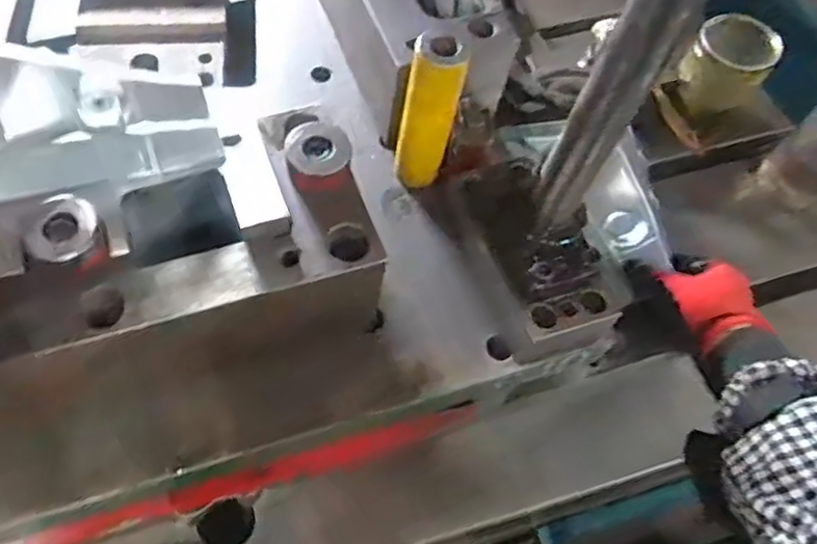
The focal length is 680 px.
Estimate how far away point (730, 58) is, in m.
0.721
